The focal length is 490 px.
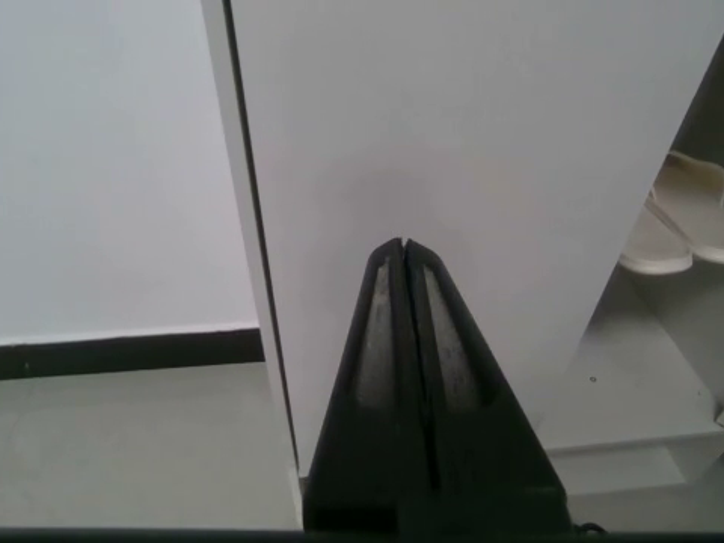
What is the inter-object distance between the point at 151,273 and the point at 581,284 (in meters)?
0.454

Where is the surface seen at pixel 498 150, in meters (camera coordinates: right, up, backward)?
(0.061, 0.054, -0.221)

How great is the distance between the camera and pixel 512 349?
32.4 cm

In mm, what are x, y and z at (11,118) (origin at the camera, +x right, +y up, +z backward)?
(-310, 135, -434)

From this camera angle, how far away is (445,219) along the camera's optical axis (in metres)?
0.237

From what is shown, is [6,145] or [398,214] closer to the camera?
[398,214]

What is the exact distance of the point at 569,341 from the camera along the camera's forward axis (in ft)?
1.074

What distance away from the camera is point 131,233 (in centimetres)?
52.1

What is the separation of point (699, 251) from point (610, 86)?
21.3 cm

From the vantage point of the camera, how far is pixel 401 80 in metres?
0.189

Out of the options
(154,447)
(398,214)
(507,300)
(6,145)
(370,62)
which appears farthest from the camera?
(154,447)

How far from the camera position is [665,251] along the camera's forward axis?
1.159 ft

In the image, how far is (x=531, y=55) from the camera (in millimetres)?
198

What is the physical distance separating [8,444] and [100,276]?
0.233 meters

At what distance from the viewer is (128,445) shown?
572 mm

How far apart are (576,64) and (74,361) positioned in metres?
0.646

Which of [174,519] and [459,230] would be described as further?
[174,519]
